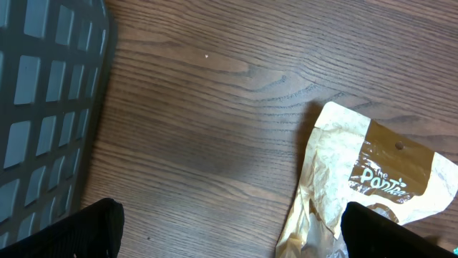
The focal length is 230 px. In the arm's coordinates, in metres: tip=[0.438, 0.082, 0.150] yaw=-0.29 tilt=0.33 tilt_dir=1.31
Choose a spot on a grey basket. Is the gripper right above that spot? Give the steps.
Grey basket: at (58, 32)
Going straight down, the gripper lands at: (230, 142)
Error right in the image ~ -0.103 m
Error up in the image ~ 0.085 m
Image right, in the arm's axes = (cos(yaw), sin(yaw)) = (cos(-0.29), sin(-0.29)) = (0.958, -0.286)
Image up, in the arm's axes = (-sin(yaw), cos(yaw)) = (0.286, 0.958)
Move = error right * image right + error up * image up = -0.103 * (0.958, -0.286) + 0.085 * (0.286, 0.958) = (-0.074, 0.111) m
Target = tip + move = (0.438, 0.082) + (-0.074, 0.111) = (0.364, 0.193) m
Length of the move = sqrt((-0.074)**2 + 0.111**2) = 0.133 m
Lined up (within 0.02 m)? 0.133 >= 0.02, so no
